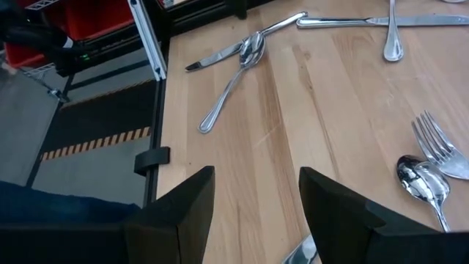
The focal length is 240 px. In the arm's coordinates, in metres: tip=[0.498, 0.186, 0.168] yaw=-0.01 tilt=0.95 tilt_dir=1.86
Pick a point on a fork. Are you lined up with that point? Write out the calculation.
Fork: at (440, 147)
Spot straight below the gripper: (307, 228)
Offset right in the picture ≈ 0.139 m
Offset up in the picture ≈ 0.069 m
Picture right, in the arm's axes = (cos(yaw), sin(yaw)) = (cos(-0.01), sin(-0.01)) = (1.000, -0.010)
Picture up, in the arm's axes = (-sin(yaw), cos(yaw)) = (0.010, 1.000)
Move = offset right × picture right + offset up × picture up = 0.139 × (1.000, -0.010) + 0.069 × (0.010, 1.000) = (0.140, 0.068) m
New position = tip + move = (0.498, 0.186) + (0.140, 0.068) = (0.638, 0.254) m
Distance to move = √(0.140² + 0.068²) = 0.156 m
Lined up (within 0.02 m)? 0.156 ≥ 0.02, so no
